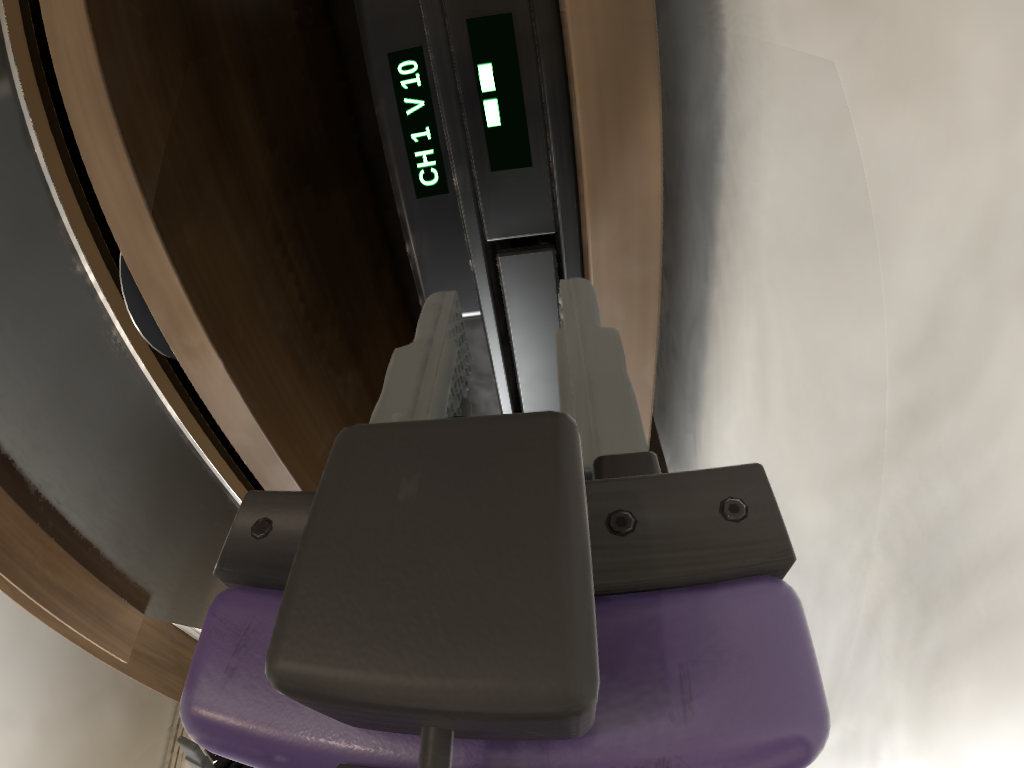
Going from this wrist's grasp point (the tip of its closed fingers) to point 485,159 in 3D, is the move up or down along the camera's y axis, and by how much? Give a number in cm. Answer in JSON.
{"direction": "up", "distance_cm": 6.4}

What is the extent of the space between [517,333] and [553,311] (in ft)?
0.063

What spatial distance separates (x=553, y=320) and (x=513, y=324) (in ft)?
0.058

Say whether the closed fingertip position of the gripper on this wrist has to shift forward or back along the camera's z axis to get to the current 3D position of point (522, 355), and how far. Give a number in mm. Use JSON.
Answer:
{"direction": "forward", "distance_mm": 63}

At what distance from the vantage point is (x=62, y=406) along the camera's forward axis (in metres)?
0.413

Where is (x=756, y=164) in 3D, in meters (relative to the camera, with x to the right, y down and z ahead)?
(0.078, -0.070, 0.127)

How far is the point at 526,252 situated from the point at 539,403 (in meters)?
0.082

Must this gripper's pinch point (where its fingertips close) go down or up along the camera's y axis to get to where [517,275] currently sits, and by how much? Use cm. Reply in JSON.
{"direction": "up", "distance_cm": 2.4}

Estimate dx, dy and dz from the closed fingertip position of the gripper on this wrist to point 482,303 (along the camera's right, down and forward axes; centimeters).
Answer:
(-1.3, -1.4, 5.1)

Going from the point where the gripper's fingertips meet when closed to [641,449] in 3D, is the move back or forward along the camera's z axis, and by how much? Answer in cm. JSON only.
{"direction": "back", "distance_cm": 6.7}

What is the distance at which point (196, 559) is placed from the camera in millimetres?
639

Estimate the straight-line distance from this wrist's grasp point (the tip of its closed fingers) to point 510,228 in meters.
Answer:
0.050

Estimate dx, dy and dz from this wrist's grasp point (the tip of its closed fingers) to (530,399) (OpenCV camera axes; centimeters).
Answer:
(0.9, 2.9, 8.0)

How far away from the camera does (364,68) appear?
370mm

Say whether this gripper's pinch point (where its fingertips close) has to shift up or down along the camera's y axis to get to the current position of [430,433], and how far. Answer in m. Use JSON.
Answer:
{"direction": "down", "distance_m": 0.027}

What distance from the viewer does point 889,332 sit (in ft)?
0.265

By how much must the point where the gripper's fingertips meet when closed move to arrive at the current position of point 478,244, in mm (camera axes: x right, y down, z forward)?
(-14, -36, 33)

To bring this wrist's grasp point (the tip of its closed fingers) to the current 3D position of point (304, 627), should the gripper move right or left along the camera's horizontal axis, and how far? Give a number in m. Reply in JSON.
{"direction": "left", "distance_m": 0.020}

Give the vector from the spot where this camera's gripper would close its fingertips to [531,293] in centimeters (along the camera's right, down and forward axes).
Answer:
(0.8, -1.7, 4.1)

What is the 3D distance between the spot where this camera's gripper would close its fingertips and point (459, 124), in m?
0.077
